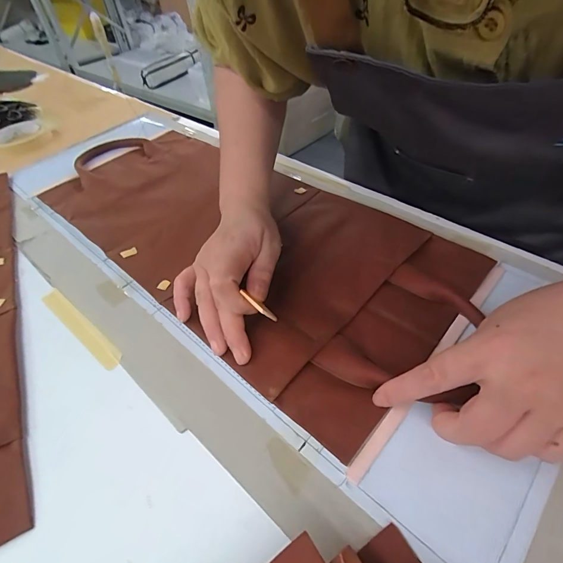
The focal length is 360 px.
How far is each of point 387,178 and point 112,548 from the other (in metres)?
0.465

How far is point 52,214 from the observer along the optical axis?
0.472 m

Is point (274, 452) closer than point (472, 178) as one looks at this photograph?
Yes

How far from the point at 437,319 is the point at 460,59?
18.5 cm

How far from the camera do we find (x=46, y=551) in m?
0.211

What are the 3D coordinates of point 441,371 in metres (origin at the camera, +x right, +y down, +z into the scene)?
(0.099, 0.055, 0.220)

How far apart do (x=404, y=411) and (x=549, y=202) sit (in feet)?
0.995

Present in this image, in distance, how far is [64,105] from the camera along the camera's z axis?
30.44 inches

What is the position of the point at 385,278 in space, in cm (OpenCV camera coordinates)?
(9.5, -0.2, 32.4)

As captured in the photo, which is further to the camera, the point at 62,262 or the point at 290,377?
the point at 62,262

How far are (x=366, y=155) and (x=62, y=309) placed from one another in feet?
1.347

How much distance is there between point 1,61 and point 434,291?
1513 mm

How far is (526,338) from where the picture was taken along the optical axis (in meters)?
0.211

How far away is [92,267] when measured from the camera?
38.5 centimetres

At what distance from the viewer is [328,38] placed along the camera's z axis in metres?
0.227

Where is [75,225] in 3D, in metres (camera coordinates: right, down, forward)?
(-0.250, -0.067, 0.435)

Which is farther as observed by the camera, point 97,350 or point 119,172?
point 119,172

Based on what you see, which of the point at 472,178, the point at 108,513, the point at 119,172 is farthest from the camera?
the point at 119,172

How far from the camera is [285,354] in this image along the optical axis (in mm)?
283

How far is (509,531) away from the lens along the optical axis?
0.199m

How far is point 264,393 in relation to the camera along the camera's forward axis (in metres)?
0.265

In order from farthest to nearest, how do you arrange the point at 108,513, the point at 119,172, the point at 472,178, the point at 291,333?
the point at 119,172
the point at 472,178
the point at 291,333
the point at 108,513
